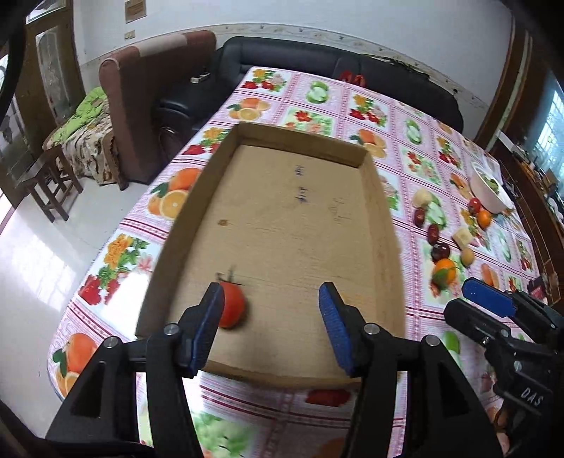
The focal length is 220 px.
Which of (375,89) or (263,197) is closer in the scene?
(263,197)

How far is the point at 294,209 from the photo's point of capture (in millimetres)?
245

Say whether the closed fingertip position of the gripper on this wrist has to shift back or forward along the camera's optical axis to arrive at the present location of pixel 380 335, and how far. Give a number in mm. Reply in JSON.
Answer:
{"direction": "back", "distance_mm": 61}

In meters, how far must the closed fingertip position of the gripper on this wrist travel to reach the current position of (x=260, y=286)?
0.061

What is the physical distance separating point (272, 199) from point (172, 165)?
0.158 meters

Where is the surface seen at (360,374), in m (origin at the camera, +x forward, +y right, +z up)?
(0.062, 0.033, -0.053)

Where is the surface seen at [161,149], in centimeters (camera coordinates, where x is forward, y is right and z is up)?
(123.5, -72.5, 54.2)

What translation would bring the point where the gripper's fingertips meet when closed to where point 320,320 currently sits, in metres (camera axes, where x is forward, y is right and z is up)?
(0.045, 0.043, -0.044)

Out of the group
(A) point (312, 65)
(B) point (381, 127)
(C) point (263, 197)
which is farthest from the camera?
(A) point (312, 65)

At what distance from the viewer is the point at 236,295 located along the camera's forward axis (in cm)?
15.8

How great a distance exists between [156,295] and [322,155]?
284 millimetres

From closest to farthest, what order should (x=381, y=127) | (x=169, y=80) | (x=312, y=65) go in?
(x=381, y=127)
(x=169, y=80)
(x=312, y=65)

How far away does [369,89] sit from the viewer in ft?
3.514

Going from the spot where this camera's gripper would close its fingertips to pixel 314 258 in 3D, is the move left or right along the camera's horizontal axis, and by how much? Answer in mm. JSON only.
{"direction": "right", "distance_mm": 43}

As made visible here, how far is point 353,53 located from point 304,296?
1618 millimetres

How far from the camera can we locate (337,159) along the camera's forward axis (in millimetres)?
307

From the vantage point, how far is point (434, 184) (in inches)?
12.63

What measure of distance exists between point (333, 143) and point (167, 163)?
1.350 meters

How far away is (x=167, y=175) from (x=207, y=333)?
249 millimetres

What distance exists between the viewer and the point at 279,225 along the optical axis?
0.230 metres

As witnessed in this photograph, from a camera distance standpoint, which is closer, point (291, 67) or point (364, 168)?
point (364, 168)

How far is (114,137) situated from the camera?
100.1 centimetres

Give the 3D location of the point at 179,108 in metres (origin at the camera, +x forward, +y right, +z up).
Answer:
(0.985, -0.503, 0.675)

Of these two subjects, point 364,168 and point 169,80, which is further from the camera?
point 169,80

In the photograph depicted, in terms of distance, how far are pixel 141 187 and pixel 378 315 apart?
1.566 meters

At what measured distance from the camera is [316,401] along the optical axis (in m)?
0.134

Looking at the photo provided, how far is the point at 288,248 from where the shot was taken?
0.215 meters
